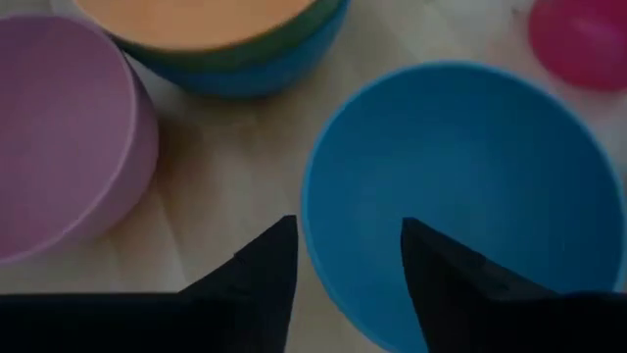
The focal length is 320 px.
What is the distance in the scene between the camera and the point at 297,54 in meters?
0.181

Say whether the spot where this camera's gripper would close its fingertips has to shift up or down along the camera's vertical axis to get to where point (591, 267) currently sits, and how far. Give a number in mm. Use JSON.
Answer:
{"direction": "down", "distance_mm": 24}

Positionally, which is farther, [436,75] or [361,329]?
[436,75]

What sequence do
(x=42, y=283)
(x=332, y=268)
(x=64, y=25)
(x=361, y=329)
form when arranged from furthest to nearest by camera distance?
(x=42, y=283), (x=64, y=25), (x=332, y=268), (x=361, y=329)

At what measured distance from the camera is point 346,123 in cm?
16.9

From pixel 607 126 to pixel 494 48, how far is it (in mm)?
97

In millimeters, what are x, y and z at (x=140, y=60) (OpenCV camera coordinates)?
(-97, -65, 175)

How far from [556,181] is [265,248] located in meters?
0.171

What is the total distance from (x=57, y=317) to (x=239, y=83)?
0.164m

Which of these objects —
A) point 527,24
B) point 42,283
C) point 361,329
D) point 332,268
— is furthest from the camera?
point 527,24

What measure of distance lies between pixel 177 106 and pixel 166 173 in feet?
0.177

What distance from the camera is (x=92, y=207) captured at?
155 mm

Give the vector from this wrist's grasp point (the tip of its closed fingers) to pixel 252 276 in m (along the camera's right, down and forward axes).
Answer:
(-0.024, 0.002, -0.042)

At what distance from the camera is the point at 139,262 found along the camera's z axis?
220 millimetres

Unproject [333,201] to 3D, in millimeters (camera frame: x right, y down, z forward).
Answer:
(10, 13, 184)

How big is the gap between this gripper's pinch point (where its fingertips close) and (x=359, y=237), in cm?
9.5

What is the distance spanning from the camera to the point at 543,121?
168 millimetres

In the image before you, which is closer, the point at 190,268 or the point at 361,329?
the point at 361,329

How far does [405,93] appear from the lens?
17.7 cm

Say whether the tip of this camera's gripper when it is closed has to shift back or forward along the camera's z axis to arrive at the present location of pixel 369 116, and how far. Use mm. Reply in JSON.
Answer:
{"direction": "forward", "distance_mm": 69}

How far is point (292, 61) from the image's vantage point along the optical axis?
0.601 feet

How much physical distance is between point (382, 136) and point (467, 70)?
2.28 inches

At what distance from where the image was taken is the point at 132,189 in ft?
0.578

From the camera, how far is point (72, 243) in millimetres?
165

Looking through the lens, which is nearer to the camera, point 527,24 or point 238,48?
point 238,48

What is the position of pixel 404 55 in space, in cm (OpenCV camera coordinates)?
(6.9, -9.6, 24.9)

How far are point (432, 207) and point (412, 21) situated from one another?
153mm
